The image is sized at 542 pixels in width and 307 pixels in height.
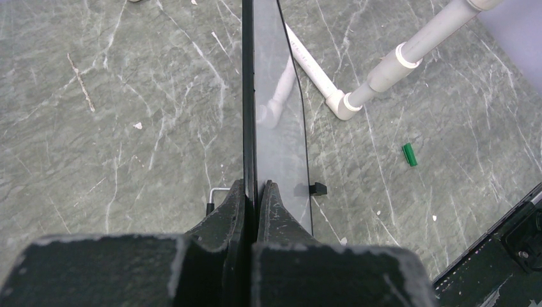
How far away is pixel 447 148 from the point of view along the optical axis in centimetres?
51.7

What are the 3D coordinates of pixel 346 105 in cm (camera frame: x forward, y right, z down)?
(43.8, 12.0, -7.9)

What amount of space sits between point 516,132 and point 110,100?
768mm

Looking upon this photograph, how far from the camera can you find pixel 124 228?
36.5 cm

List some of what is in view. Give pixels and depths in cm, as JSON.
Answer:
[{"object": "small green cap", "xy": [408, 155], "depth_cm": 48.7}]

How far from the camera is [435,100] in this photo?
545mm

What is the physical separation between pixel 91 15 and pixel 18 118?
0.20 meters

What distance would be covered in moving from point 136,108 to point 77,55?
0.404 ft

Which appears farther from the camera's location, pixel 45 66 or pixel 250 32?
pixel 45 66

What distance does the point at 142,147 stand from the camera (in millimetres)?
400

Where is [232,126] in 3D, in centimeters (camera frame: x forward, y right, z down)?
(43.9, -5.9, -4.6)

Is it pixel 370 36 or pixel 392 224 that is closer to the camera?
pixel 392 224

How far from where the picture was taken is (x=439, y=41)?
0.933 feet

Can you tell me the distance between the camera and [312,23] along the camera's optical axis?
53.3 cm

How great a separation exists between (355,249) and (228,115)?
422 mm

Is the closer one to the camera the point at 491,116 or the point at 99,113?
the point at 99,113

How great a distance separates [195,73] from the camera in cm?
45.0

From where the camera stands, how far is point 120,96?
0.41 meters
